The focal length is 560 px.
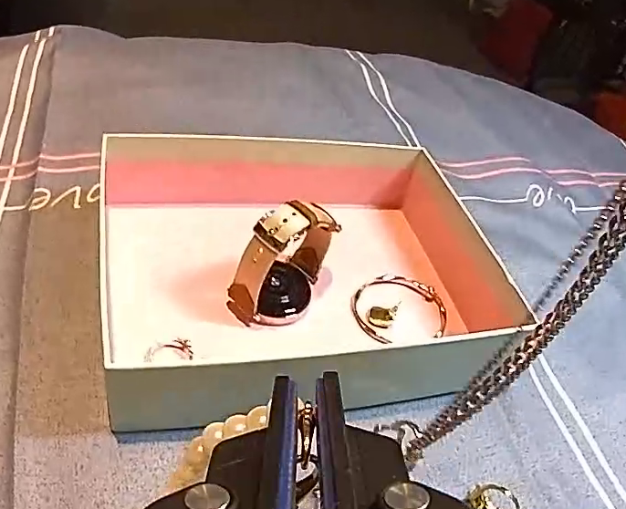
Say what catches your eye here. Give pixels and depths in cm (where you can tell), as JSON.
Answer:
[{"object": "pearl necklace", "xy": [214, 433]}, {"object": "small ring", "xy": [169, 351]}, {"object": "box", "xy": [219, 389], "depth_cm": 21.2}]

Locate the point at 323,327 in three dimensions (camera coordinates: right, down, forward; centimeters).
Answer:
(0.5, 3.8, 29.0)

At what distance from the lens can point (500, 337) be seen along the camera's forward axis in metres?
0.25

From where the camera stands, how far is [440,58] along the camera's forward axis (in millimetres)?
2027

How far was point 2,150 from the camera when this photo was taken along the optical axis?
0.34 m

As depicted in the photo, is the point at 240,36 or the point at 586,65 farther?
the point at 586,65

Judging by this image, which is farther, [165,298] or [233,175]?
[233,175]

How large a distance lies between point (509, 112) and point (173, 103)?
342mm

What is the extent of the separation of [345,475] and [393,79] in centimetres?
49.0

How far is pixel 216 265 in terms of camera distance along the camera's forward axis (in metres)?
0.30

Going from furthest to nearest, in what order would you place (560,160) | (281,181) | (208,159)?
(560,160) → (281,181) → (208,159)

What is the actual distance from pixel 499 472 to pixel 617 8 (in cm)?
260.1

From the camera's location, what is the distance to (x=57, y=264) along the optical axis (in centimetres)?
27.8

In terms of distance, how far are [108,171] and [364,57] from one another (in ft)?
1.14

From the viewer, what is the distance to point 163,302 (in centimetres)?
27.5

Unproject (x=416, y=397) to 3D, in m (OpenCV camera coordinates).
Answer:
(0.051, 0.070, 0.267)

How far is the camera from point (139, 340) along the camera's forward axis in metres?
0.25

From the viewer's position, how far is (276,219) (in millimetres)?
257
